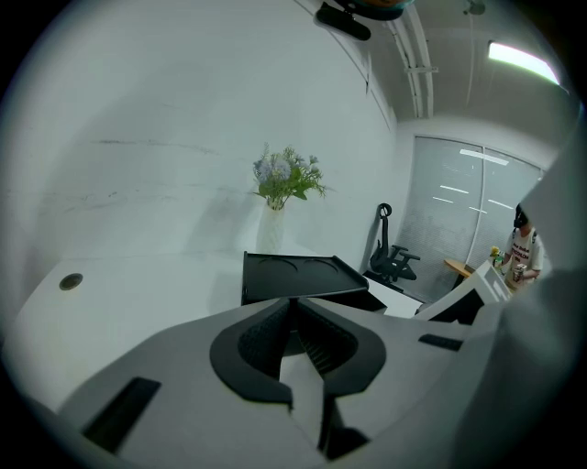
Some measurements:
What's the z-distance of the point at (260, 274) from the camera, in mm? About 225 mm.
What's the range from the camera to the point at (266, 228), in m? The depth is 0.337 m.
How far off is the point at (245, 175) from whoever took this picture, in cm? Somewhere near 39.9 cm.
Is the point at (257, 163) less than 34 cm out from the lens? Yep
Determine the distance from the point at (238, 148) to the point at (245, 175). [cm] Looks like 8.2 cm.
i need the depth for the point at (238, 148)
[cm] 35.7 cm from the camera.
